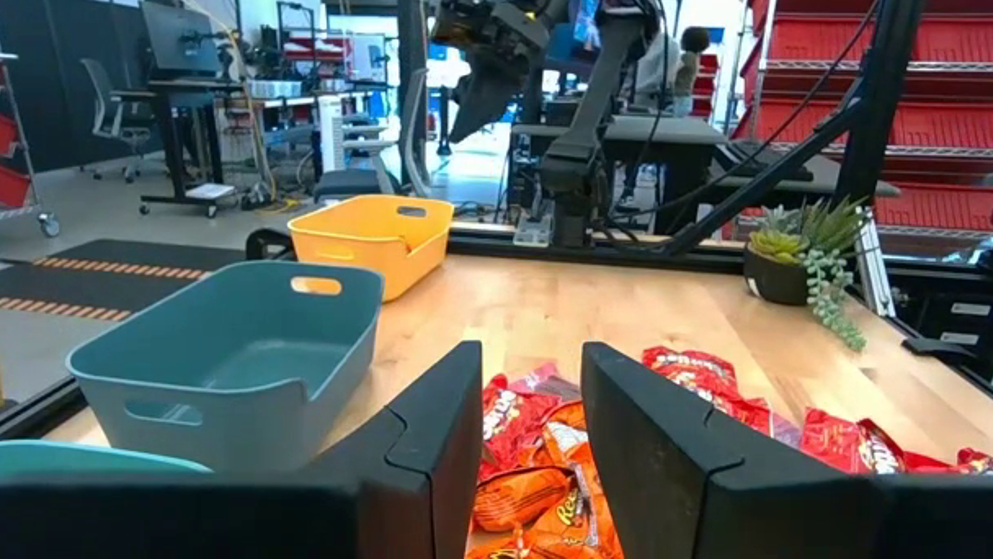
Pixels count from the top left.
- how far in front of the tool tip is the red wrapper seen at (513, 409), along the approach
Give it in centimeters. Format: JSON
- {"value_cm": 23.3}
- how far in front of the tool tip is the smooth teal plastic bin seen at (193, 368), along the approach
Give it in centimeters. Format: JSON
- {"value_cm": 25.9}
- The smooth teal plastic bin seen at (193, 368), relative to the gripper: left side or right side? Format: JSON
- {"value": "left"}
